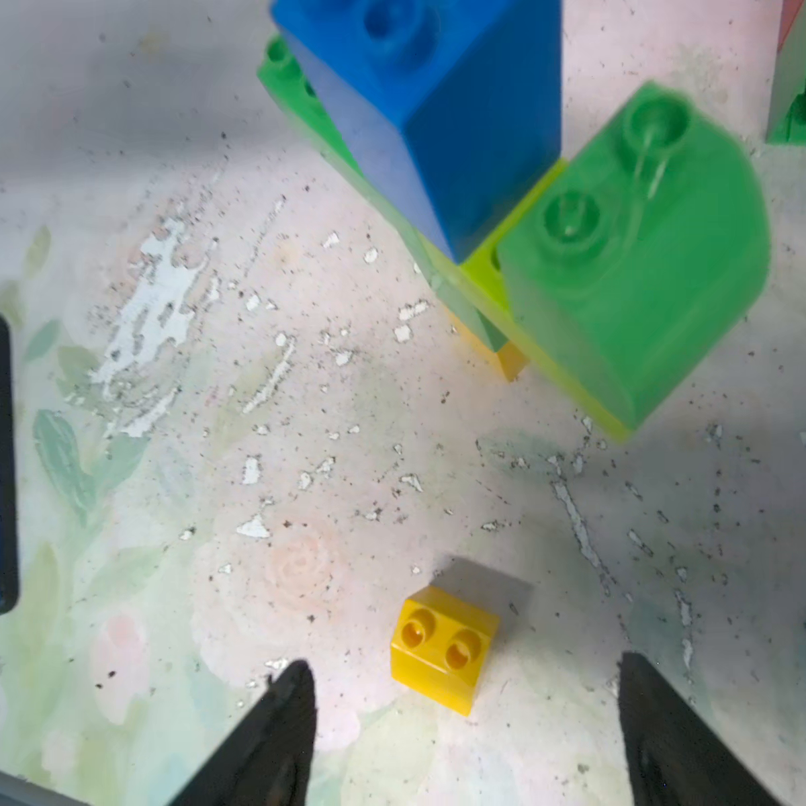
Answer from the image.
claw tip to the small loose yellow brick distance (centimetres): 5.8
